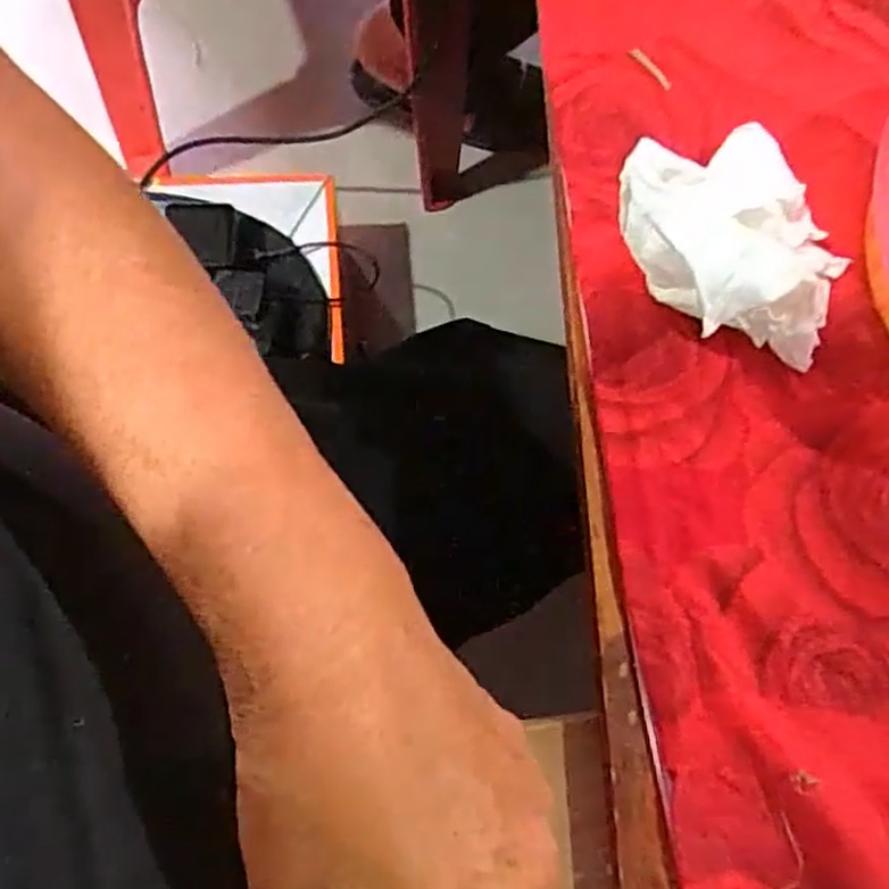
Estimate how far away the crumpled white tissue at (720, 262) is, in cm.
29.9
